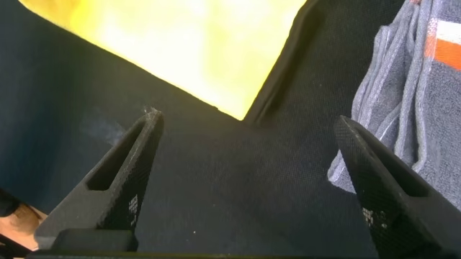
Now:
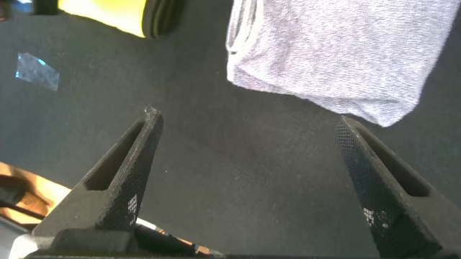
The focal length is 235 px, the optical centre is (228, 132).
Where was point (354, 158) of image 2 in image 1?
on the gripper
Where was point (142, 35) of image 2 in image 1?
[242, 118]
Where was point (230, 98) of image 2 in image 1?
[320, 192]
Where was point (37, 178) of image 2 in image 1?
hidden
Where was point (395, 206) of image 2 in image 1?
on the gripper
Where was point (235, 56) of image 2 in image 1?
hidden
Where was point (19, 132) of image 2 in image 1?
[67, 183]
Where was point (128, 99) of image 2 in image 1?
[202, 173]
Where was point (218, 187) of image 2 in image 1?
out of view
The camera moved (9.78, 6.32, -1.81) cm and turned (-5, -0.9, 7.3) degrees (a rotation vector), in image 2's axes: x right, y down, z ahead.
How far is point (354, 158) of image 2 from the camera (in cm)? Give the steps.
Same point in image 1: it moves with the camera, so can't triangulate
Depth ≈ 10.3 cm
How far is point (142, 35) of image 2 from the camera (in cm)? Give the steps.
Same point in image 1: (242, 118)
Lens distortion: small
Without the rotation = (242, 118) rotated by (5, 0.9, -7.3) degrees = (243, 95)
Parallax in x = 243 − 142 = 101 px
Pixels from centre = 243 − 228 = 15 px
Depth = (focal length × move right − pixels from centre × move ahead) ÷ parallax = (235 × 9.78 − 15 × (-1.81)) ÷ 101 = (2298.3 − (-27.15)) ÷ 101 = 2325.45 ÷ 101 = 23.0 cm
